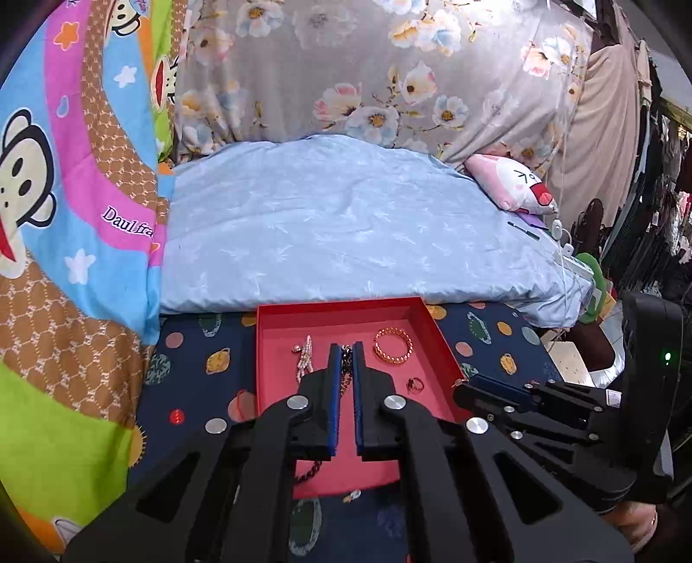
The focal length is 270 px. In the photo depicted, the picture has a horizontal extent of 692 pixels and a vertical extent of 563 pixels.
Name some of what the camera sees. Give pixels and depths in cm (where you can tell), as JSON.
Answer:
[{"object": "small ring", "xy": [415, 383]}, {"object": "colourful monkey-print quilt", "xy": [65, 217]}, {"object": "light blue pillow", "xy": [346, 230], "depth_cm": 54.1}, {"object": "pink plush", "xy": [515, 184], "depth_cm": 86.3}, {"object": "red tray", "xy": [277, 342], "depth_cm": 35.4}, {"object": "gold chain", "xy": [346, 368]}]

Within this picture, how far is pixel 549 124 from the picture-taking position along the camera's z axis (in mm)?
797

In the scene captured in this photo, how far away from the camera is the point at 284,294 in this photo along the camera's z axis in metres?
0.378

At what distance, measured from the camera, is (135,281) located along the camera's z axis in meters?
0.296

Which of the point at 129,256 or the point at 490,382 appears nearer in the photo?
the point at 490,382

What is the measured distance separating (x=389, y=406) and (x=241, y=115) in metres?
1.093

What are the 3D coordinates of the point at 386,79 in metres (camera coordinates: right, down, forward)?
(0.152, -0.771, 0.796)

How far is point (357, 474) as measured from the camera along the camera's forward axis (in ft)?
0.765

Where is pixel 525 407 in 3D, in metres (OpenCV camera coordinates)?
(0.126, 0.088, 0.140)

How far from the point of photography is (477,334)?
0.420 meters

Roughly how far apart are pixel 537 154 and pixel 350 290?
49.78 inches

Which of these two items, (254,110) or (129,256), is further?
(254,110)

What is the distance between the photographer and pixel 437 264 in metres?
0.503

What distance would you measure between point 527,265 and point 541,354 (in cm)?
28.1

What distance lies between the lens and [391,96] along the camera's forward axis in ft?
2.810

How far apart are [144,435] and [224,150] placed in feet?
3.029

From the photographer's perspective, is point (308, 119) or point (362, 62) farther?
point (308, 119)

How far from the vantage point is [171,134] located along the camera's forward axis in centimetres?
62.7
